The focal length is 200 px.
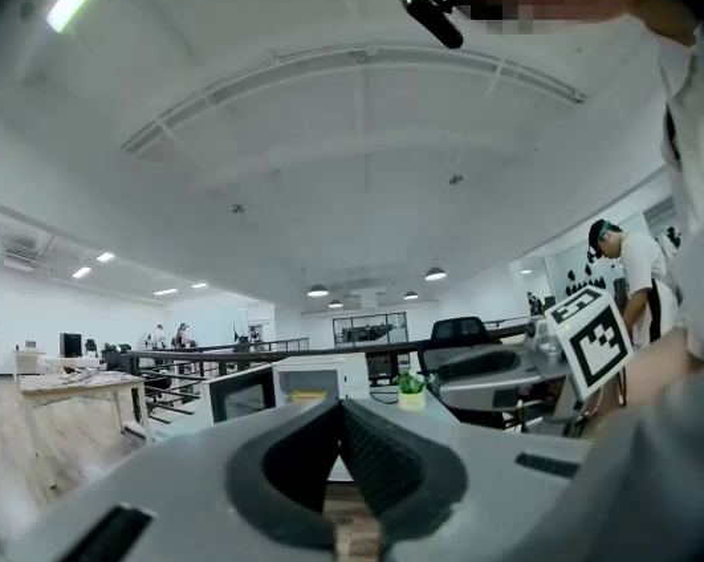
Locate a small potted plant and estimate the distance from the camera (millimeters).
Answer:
(411,387), 794 millimeters

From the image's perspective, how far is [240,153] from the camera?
234.2 cm

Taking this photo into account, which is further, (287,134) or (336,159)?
(336,159)

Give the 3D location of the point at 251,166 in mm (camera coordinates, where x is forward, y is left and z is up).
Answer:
(2604, 1474, 1744)

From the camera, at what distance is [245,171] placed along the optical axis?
2662mm

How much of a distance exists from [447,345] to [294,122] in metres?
2.930

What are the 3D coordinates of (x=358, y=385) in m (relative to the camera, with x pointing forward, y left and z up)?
(0.774, -0.031, -0.437)

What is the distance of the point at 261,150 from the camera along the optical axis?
2.416 metres

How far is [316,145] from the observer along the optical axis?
8.306 ft

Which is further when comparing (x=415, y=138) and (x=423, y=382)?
(x=415, y=138)

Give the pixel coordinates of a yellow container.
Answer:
(306,395)

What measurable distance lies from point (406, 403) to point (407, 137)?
3.199 m

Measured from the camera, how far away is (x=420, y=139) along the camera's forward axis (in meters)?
2.574

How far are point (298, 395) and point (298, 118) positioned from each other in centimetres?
293.5

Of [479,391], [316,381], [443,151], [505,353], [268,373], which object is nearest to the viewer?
[479,391]

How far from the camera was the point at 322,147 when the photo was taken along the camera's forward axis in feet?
8.503

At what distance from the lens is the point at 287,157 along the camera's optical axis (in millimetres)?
2618

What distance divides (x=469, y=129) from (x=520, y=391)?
3.568m

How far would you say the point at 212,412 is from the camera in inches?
18.24
